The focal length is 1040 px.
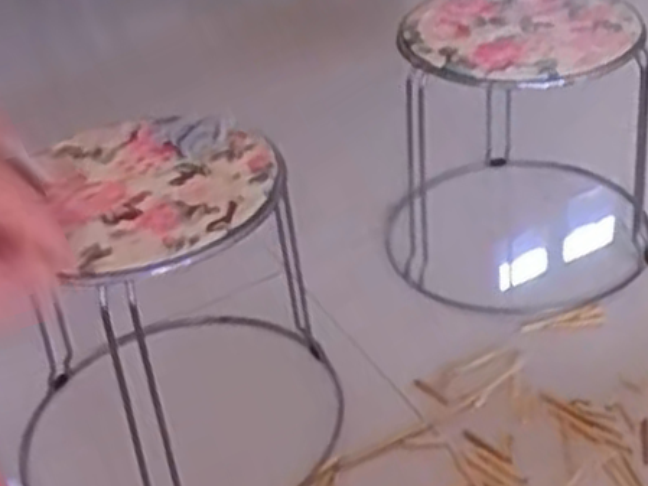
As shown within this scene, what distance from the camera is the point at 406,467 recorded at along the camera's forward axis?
3.687 ft

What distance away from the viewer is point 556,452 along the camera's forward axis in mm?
1119

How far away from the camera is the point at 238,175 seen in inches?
41.17

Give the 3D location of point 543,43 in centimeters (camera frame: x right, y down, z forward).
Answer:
(26.7, -24.3, 124.4)

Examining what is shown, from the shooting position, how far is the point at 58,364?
128.4cm

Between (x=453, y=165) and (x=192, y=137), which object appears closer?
(x=192, y=137)

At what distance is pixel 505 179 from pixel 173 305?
1.998 ft

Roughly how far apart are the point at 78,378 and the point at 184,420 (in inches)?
5.51

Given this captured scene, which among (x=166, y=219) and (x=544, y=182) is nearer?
(x=166, y=219)

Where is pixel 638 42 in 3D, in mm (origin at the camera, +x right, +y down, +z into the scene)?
(372, -237, 1202)

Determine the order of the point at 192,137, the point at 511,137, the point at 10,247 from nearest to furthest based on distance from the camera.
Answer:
the point at 10,247
the point at 192,137
the point at 511,137

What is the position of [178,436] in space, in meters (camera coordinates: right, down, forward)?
(-0.183, 0.243, 1.338)

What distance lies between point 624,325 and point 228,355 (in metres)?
0.490

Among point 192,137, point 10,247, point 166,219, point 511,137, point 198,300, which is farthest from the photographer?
point 511,137

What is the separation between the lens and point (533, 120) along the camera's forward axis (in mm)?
1584

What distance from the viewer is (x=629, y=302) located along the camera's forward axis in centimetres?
130.9

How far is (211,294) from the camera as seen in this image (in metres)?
1.433

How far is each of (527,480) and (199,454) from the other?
17.69 inches

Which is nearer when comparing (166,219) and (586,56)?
(166,219)

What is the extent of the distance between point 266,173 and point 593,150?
0.827 m

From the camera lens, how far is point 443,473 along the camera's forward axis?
1106mm

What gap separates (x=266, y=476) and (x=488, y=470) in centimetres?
35.8

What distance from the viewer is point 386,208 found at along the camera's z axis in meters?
1.598
